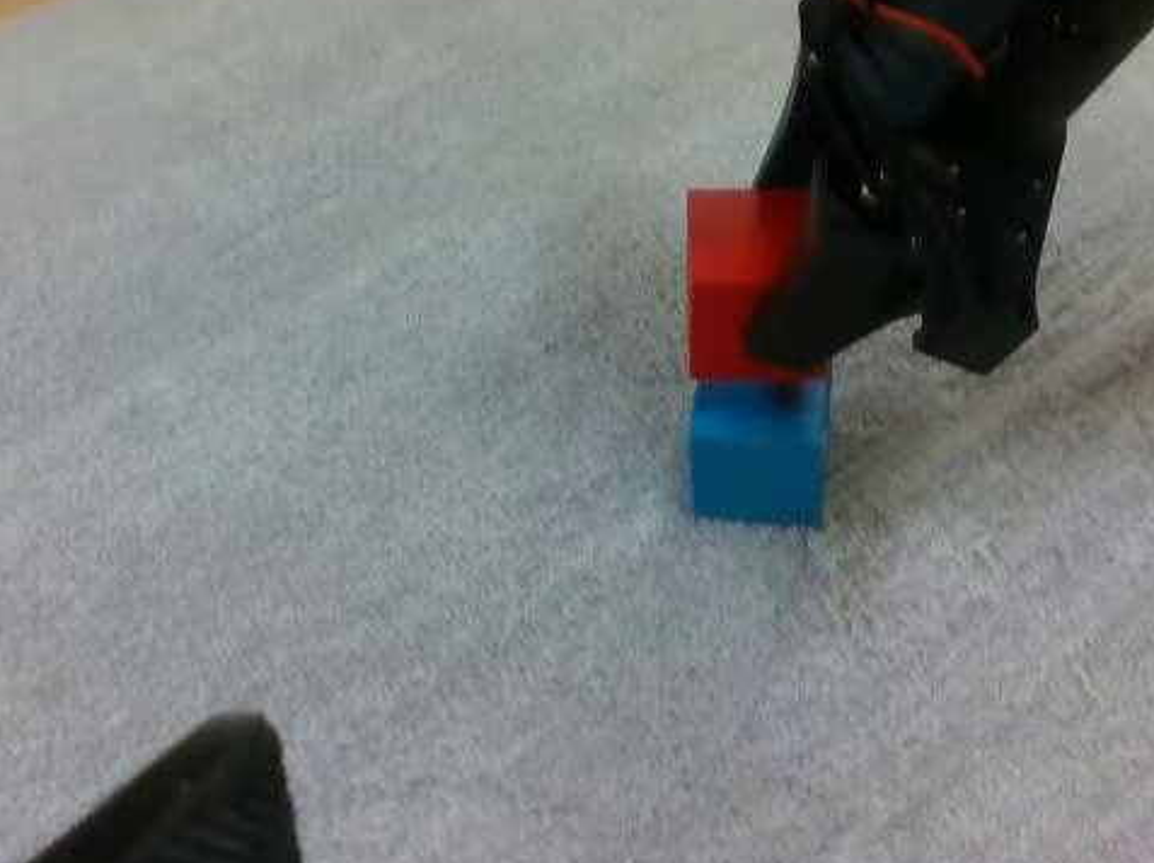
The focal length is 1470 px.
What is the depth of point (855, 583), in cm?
39.5
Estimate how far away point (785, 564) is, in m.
0.40
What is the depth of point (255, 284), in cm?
48.6
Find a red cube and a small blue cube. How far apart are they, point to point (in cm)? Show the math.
Red cube: pixel (743, 230), depth ~ 37.1 cm
Small blue cube: pixel (760, 433), depth ~ 38.8 cm
Gap across the image ~ 5.3 cm
Depth gap = 38.8 - 37.1 = 1.7 cm
Total distance = sqrt(gap across the image**2 + depth gap**2) = sqrt(5.3**2 + 1.7**2) = 5.6 cm
